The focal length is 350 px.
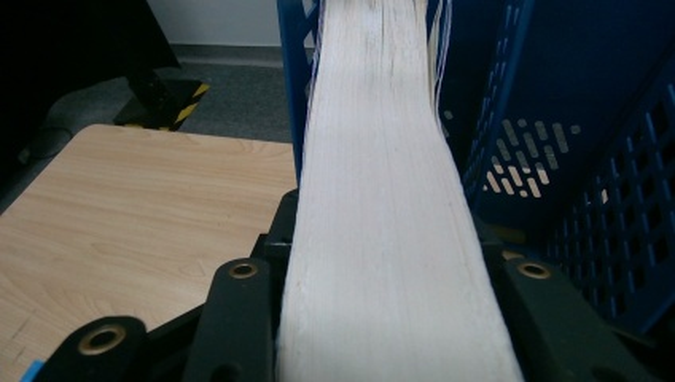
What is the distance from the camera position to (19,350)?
333 mm

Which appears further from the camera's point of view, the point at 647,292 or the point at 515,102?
the point at 515,102

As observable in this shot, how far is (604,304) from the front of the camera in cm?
19.3

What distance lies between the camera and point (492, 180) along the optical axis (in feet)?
0.953

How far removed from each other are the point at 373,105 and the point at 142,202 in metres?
0.403

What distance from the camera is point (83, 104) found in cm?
162.3

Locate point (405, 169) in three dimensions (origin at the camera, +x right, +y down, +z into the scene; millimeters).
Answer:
(18, -5, 88)

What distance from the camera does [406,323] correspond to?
61mm

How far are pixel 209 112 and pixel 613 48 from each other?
147.0 centimetres

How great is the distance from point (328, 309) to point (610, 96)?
228 mm

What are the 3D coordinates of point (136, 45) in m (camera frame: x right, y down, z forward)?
(-0.781, -0.568, 1.339)

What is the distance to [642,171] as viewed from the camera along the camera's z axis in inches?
6.96

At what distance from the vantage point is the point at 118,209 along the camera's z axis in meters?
0.421

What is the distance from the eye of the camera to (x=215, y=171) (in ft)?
1.428

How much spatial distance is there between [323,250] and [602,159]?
234 millimetres

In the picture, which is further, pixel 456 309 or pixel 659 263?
pixel 659 263

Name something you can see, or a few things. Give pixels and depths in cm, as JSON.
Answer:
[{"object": "book", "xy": [381, 183], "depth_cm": 8.5}]

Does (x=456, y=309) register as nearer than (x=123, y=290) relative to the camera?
Yes
